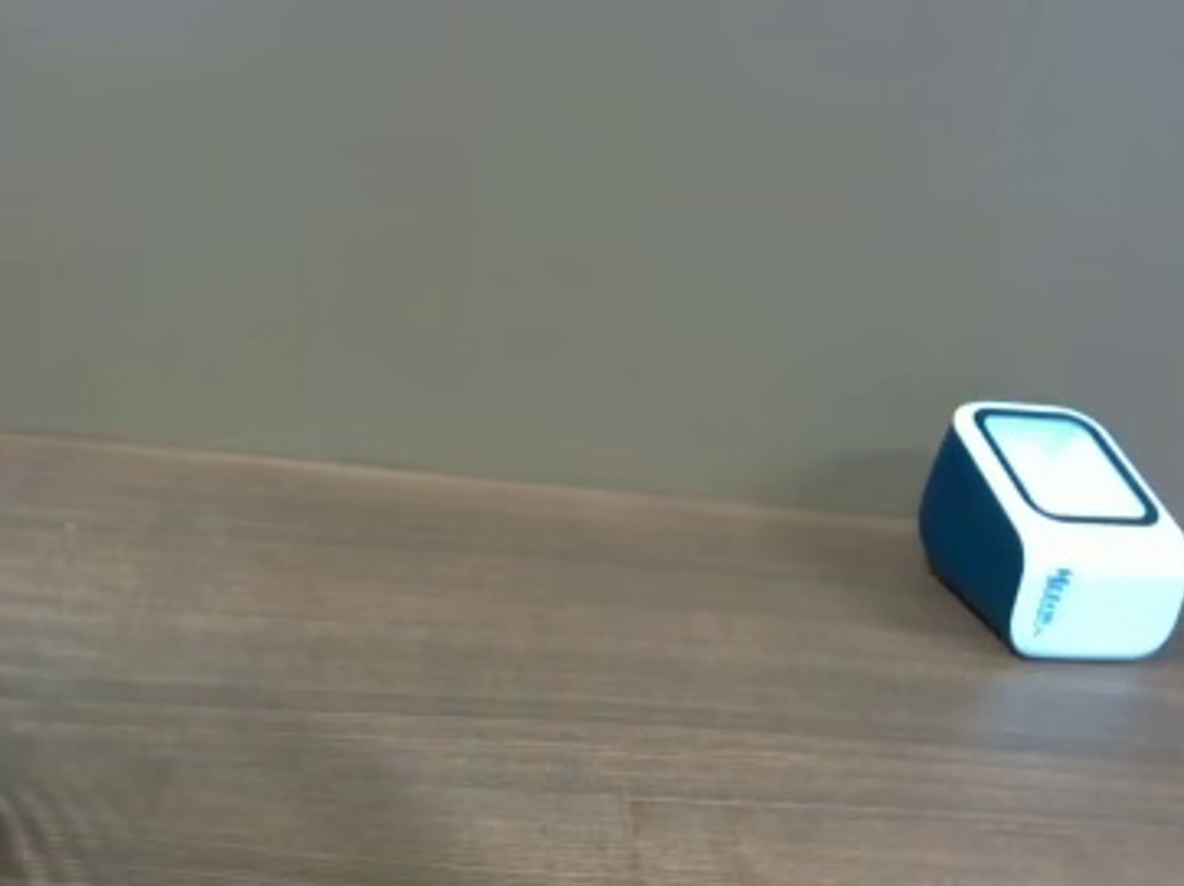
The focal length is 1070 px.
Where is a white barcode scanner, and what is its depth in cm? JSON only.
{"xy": [1054, 544], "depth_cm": 48.6}
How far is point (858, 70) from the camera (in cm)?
52.1
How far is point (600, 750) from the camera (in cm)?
41.2
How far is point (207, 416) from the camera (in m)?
0.614
